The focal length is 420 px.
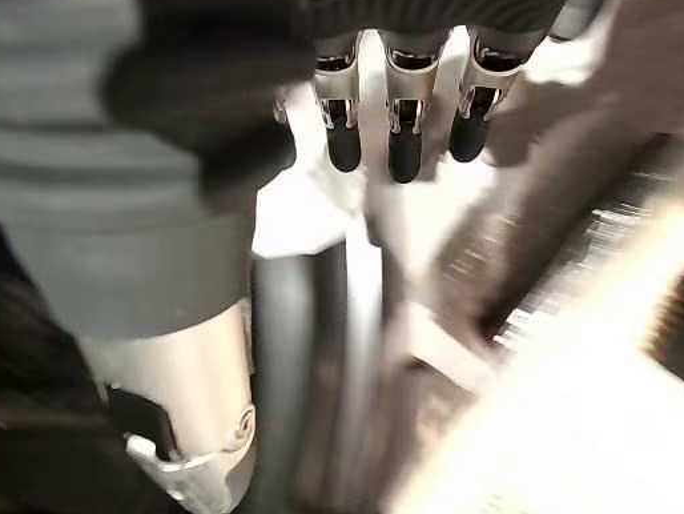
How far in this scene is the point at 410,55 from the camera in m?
0.140

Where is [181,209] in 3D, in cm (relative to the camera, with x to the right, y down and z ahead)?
(-2.3, -0.7, 6.2)

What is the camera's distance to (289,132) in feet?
0.232

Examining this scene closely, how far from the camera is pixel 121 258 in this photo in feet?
0.213

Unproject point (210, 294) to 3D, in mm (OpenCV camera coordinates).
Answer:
(-24, 7, 77)

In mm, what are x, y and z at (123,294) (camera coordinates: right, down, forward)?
(-36, 6, 70)

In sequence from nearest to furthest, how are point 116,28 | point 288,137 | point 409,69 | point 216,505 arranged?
1. point 116,28
2. point 288,137
3. point 216,505
4. point 409,69

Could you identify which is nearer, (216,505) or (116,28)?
(116,28)

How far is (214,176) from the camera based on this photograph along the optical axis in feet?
0.201

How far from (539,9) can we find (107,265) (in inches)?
3.43

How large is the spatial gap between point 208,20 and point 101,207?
27 millimetres

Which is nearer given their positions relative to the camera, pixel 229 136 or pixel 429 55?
pixel 229 136

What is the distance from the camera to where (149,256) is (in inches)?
2.60

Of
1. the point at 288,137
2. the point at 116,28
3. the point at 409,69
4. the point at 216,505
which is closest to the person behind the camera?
the point at 116,28

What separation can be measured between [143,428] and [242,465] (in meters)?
0.027

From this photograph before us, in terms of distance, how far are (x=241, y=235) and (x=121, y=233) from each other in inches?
0.75

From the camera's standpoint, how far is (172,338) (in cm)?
7.9

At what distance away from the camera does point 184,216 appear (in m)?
0.063

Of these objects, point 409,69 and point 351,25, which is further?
point 409,69

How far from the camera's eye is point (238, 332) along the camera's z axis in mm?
89

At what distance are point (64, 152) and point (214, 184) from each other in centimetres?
1.8

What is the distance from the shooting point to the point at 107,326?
0.244 feet

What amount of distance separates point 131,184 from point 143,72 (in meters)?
0.015
